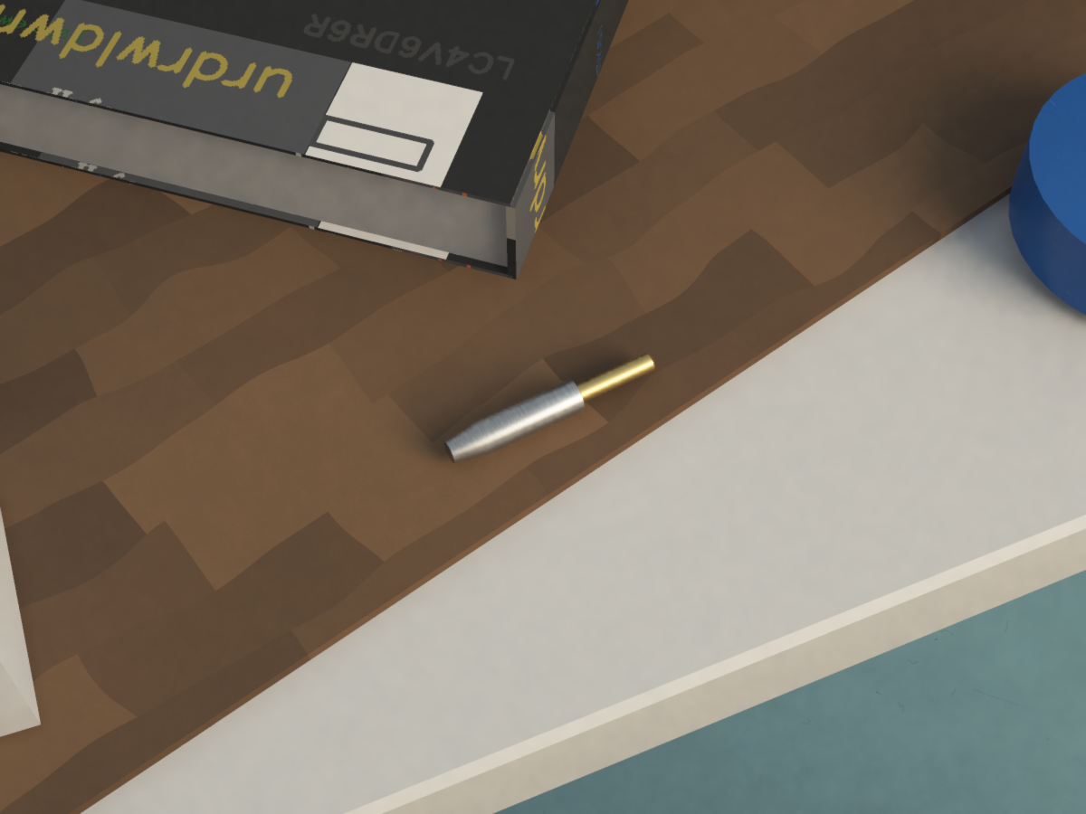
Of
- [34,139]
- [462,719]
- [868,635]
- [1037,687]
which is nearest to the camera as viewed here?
[462,719]

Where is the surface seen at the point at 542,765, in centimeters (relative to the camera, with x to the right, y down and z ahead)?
(0.0, 6.8, 31.8)

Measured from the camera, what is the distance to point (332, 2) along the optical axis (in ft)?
1.233

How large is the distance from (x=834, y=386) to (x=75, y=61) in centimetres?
17.8

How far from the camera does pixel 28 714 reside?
0.303 m

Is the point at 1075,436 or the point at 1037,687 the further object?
the point at 1037,687

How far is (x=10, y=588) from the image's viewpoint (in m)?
0.317

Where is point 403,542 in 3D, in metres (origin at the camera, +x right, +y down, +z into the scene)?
(-0.027, 0.027, 0.329)

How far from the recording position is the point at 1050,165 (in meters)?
0.358

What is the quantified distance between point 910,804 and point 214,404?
2.312 ft

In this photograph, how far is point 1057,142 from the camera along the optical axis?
1.185 ft

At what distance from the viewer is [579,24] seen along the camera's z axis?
1.221 feet

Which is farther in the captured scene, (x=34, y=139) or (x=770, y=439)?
(x=34, y=139)

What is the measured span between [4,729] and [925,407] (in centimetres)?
19.2

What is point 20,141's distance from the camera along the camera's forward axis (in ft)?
1.255

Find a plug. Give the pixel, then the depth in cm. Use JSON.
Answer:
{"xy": [539, 411], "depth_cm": 33.8}

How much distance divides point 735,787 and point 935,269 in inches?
25.20

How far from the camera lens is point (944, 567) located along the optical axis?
0.329 m
